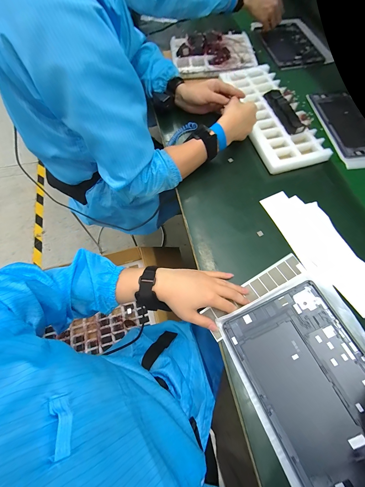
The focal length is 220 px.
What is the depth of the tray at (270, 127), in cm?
58.9
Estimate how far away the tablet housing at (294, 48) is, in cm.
77.6
